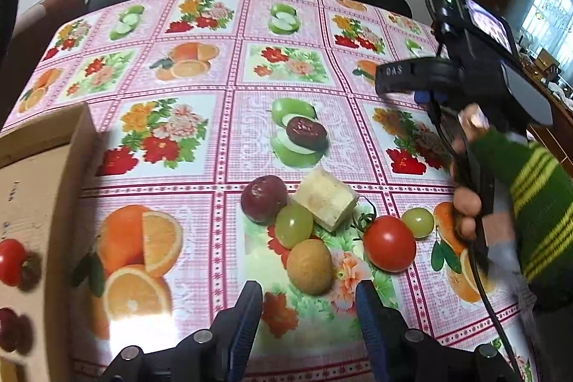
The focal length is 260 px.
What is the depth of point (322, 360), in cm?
12.4
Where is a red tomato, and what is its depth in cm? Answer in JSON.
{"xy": [389, 242], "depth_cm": 14.0}
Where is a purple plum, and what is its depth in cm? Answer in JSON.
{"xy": [263, 198], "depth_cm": 14.3}
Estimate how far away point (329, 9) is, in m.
0.327
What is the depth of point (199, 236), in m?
0.146
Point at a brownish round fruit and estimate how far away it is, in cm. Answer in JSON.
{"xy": [310, 266], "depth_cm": 12.9}
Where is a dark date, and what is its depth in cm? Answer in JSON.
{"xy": [306, 131], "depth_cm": 18.7}
